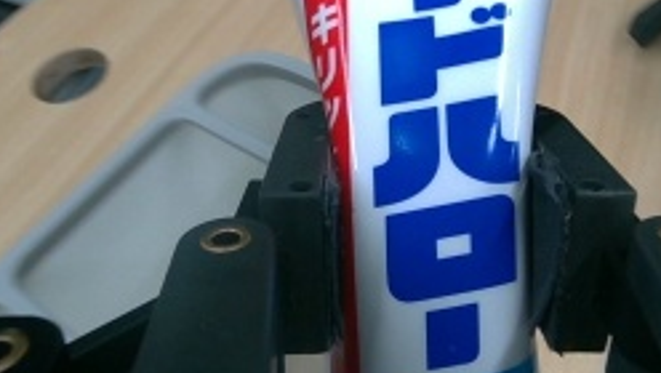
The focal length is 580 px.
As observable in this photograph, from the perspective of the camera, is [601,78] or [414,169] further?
[601,78]

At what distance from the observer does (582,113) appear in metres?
0.315

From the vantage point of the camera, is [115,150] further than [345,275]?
Yes

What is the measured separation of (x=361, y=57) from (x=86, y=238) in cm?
26.6

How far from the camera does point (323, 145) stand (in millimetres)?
94

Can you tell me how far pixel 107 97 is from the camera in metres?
0.378

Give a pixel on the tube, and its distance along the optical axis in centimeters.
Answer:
(430, 150), 8.9 centimeters

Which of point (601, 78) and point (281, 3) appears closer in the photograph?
point (601, 78)

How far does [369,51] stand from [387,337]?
45mm

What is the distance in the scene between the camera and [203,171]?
329 mm

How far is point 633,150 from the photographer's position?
0.297 meters

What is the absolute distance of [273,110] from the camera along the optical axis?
1.140 feet

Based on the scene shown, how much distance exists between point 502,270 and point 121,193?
277 millimetres

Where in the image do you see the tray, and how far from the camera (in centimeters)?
(137, 203), 32.3 centimeters

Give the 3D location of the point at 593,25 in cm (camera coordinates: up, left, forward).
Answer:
(10.3, -16.8, 35.2)

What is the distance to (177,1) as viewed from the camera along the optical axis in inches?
16.65

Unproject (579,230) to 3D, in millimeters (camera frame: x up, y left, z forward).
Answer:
(-6, -35, 78)

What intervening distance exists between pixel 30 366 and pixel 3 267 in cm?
27.9

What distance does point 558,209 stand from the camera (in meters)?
0.080
